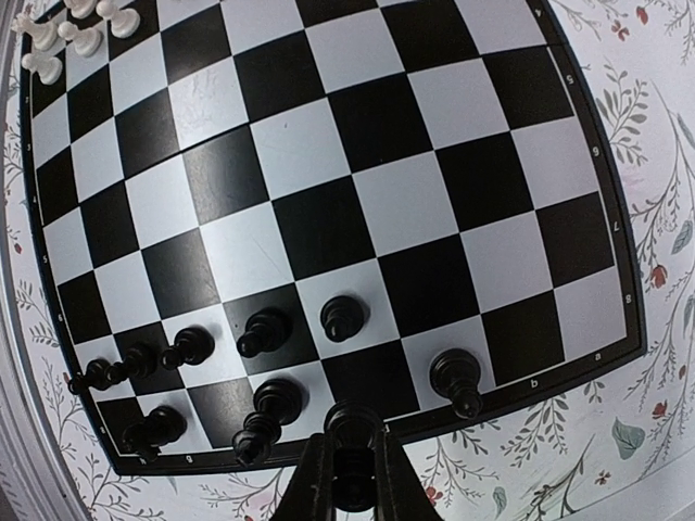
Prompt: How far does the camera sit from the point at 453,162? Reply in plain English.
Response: Its depth is about 12.9 centimeters.

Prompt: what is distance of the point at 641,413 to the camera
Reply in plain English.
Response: The point at 641,413 sits about 14.4 centimeters away.

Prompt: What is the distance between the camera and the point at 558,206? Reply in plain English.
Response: Estimated at 12.7 centimeters.

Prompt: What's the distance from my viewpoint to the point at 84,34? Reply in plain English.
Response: Roughly 12.8 centimeters.

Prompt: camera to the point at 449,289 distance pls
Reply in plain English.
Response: About 13.2 centimeters.

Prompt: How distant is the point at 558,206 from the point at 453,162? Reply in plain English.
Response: I get 4.5 centimeters.

